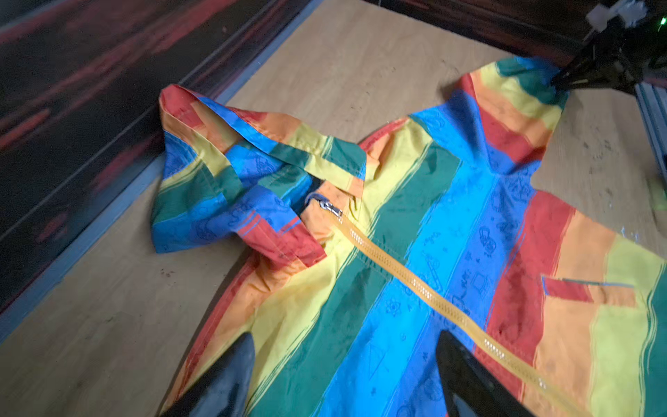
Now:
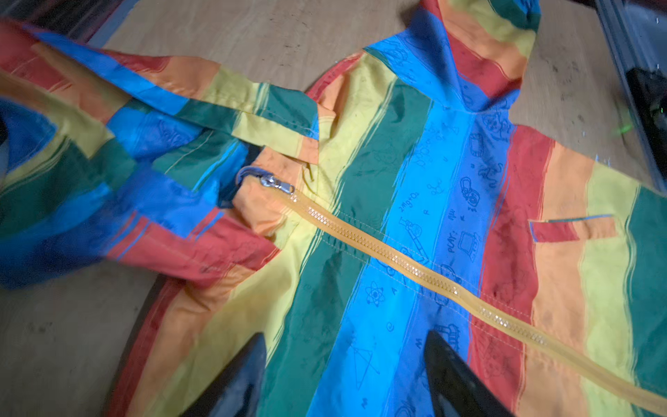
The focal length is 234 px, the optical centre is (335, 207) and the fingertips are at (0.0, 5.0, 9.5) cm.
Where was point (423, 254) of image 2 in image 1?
[438, 284]
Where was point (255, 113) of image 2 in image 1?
[322, 156]
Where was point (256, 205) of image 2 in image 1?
[315, 220]
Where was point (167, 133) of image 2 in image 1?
[261, 164]
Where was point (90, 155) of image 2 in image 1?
[214, 174]
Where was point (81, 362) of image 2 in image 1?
[186, 302]
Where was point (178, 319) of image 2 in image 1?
[247, 292]
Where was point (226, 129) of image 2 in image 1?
[300, 165]
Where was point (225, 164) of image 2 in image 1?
[297, 188]
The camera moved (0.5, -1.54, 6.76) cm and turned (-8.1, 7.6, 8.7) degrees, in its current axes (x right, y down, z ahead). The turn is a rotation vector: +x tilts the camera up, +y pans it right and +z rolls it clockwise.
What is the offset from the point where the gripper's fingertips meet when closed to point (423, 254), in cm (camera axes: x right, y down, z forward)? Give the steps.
Same point in image 1: (438, 284)
Lens distortion: small, but non-square pixels can throw off triangulation
Depth by eye ≈ 22.8 cm
Right of the camera ≈ 8.5 cm
Down from the camera ≈ 4.3 cm
From the fingertips = (right, down, depth) − fingertips = (8.5, 4.3, 22.8) − (0.0, 5.0, 9.5) = (8.5, -0.7, 13.3) cm
Between the fingers? no
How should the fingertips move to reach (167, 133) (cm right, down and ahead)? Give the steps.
Same point in image 1: (261, 164)
Lens distortion: small
With the camera's turn undone = (261, 164) rotated by (8.1, -7.6, -8.7) degrees = (213, 141)
Parallax in x = 213 − 167 = 46 px
Pixels from centre = 213 − 335 = -122 px
Depth = (focal length × move right − pixels from centre × move ahead) / parallax = (234 × 0.5 − (-122) × 6.76) / 46 = (117 − (-824.72)) / 46 = 941.72 / 46 = 20.5 cm
Right of the camera ≈ -14.8 cm
Down from the camera ≈ -6.1 cm
From the fingertips = (right, down, depth) − fingertips = (-14.8, -6.1, 20.5) − (0.0, 5.0, 9.5) = (-14.8, -11.1, 11.0) cm
Between the fingers? no
